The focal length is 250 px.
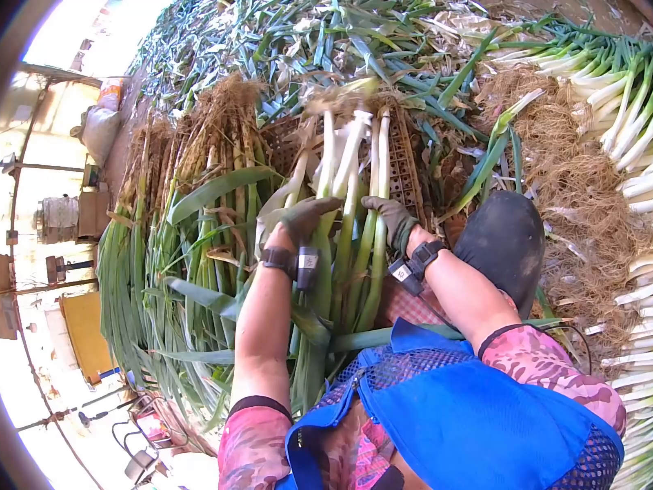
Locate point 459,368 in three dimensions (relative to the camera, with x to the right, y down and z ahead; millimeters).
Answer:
(132, 127, 207)

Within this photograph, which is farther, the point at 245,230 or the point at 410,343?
the point at 245,230

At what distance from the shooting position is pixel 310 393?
37.5 cm

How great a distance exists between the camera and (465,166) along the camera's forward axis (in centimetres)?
73.2

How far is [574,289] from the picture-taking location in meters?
0.415

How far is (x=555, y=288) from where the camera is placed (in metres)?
0.480

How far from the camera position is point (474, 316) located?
296 mm

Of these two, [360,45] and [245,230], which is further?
[360,45]

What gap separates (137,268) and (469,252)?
37.50 inches

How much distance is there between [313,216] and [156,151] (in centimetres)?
70.9

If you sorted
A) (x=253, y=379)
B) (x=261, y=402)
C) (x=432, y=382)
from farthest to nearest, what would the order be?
(x=253, y=379) → (x=261, y=402) → (x=432, y=382)

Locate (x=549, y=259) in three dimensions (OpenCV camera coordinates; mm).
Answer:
(658, 39, 526)

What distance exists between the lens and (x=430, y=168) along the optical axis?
0.717 meters

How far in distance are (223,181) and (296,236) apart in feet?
0.820

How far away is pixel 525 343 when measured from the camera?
193 mm

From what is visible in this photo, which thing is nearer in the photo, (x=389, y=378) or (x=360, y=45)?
(x=389, y=378)

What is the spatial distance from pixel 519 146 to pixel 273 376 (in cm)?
85.3

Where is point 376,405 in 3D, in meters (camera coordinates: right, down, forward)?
(0.043, 0.153, 0.201)

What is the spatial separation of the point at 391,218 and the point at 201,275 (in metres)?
0.415

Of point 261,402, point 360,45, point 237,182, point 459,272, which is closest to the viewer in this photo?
point 261,402

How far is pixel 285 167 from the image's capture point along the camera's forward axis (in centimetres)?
70.0

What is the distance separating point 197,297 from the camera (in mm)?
473

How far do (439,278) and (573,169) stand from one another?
1.584ft
